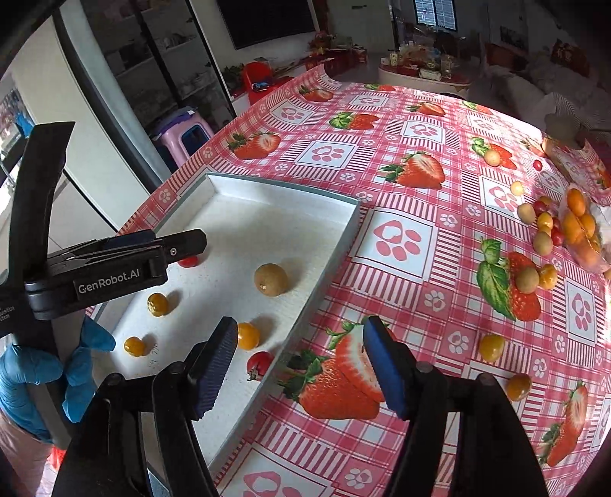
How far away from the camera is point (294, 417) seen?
14.3 cm

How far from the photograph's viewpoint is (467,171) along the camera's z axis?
0.781ft

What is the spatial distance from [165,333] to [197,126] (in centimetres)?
139.0

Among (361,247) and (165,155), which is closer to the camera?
(361,247)

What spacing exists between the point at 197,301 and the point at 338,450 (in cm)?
18.0

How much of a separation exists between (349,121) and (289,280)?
12.61 inches

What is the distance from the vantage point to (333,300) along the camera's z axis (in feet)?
0.62

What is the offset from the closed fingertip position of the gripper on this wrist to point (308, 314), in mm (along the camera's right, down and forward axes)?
(6, 1, 34)

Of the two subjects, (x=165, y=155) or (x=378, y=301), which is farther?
(x=165, y=155)

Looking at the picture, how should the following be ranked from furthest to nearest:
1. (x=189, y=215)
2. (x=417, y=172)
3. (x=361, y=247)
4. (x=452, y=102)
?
(x=452, y=102) > (x=189, y=215) > (x=417, y=172) > (x=361, y=247)

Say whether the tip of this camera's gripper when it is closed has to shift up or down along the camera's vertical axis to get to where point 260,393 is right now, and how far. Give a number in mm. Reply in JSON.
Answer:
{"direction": "down", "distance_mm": 47}

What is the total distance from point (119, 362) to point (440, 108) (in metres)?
0.68

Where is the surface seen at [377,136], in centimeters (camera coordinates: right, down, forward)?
(12.1, -19.3, 31.2)

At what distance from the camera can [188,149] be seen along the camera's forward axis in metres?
1.18

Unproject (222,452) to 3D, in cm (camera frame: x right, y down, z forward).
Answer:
(-5.0, 12.5, 10.9)

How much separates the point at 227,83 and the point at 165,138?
3.384 ft

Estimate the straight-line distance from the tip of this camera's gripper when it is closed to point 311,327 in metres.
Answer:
0.05

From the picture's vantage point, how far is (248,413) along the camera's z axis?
0.13m

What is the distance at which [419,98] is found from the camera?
387 mm

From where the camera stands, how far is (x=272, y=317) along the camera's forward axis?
188mm

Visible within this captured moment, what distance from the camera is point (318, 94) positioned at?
0.45 m

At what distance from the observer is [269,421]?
14.4 cm

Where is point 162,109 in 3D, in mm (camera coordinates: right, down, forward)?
(-952, -1058, 1179)

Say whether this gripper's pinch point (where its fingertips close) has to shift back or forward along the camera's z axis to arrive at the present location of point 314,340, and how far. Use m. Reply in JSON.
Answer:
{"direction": "forward", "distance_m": 0.044}

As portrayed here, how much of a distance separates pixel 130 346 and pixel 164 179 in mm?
1223

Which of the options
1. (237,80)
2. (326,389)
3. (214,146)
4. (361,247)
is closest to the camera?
(326,389)

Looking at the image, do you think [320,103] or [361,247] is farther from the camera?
[320,103]
